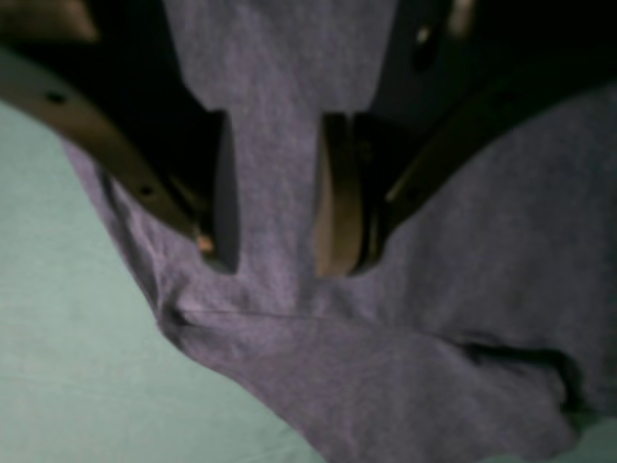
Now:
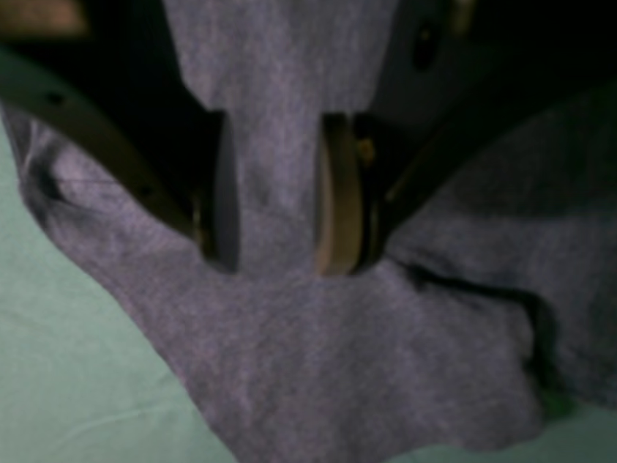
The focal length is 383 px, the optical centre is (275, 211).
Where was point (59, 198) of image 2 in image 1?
[185, 324]
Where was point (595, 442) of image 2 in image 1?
[615, 437]
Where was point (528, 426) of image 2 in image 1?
[567, 441]
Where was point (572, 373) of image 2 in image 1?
[594, 398]
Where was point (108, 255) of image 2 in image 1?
[234, 360]
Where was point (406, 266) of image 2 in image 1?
[463, 346]
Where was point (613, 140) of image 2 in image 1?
[610, 248]
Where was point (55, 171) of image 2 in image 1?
[179, 305]
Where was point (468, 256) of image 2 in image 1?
[509, 331]
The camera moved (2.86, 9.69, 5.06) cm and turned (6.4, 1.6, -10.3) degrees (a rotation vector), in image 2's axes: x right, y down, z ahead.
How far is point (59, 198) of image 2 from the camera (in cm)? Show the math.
Match in image 1: (185, 324)
Lens distortion: small
Without the rotation = (185, 324) rotated by (-6.4, -1.6, 10.3) degrees = (146, 353)
Shift in y = 353 − 198 = 155 px
Pixels from centre = 353 − 211 = 142 px
Depth = (focal length × move down − pixels from centre × move ahead) / shift = (383 × 9.69 − 142 × 5.06) / 155 = (3711.27 − 718.52) / 155 = 2992.75 / 155 = 19.3 cm
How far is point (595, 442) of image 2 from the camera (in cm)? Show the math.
Match in image 1: (615, 437)
Lens distortion: small
Without the rotation = (615, 437) rotated by (-6.4, -1.6, 10.3) degrees = (572, 554)
Shift in y = 554 − 442 = 112 px
Pixels from centre = 554 − 211 = 343 px
Depth = (focal length × move down − pixels from centre × move ahead) / shift = (383 × 9.69 − 343 × 5.06) / 112 = (3711.27 − 1735.58) / 112 = 1975.69 / 112 = 17.6 cm
